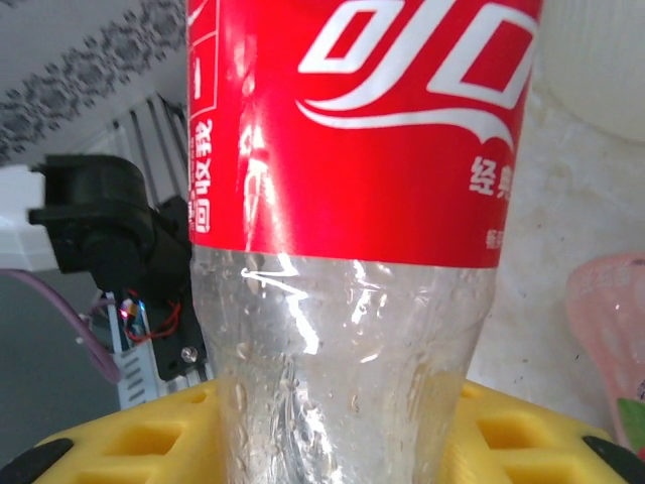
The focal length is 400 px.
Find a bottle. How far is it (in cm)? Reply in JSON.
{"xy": [353, 202], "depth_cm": 5.5}
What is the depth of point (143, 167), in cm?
50.3
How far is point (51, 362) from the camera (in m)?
0.415
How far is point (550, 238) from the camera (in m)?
0.297
